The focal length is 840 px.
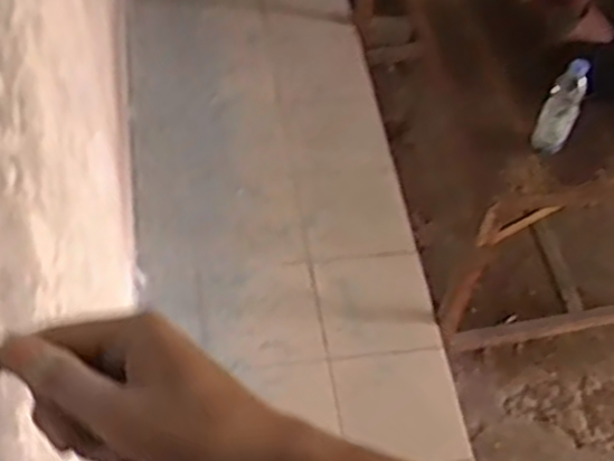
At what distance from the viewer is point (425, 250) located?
7.935ft

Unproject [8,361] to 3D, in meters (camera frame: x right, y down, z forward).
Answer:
(-0.131, 0.057, 0.367)

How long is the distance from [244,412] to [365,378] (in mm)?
1681

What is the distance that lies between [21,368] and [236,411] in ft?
0.314

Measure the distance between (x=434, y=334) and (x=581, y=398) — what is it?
1.872 ft

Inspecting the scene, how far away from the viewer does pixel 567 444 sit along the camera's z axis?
2.311 m

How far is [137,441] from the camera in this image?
36.8cm

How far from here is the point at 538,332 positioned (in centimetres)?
240.7

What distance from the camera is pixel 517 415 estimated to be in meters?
2.370

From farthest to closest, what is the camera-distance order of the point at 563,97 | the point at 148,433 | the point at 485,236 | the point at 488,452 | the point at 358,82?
the point at 358,82
the point at 488,452
the point at 485,236
the point at 563,97
the point at 148,433

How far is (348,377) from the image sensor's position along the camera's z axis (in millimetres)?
2036

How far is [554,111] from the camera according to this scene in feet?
5.832

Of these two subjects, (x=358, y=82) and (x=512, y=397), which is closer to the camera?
(x=512, y=397)

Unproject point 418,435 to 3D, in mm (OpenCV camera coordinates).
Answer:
(268, 492, 2014)

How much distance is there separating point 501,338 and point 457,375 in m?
0.163

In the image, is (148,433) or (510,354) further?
(510,354)

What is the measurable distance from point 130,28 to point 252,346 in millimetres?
1122

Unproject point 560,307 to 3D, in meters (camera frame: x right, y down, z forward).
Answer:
(0.775, 0.234, 2.570)

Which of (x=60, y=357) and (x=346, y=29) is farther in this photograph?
(x=346, y=29)

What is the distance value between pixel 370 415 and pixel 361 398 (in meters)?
0.048

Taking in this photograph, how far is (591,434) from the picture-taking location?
2.303 metres

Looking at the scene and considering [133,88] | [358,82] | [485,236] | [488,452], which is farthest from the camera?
[358,82]

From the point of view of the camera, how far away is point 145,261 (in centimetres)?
236.4
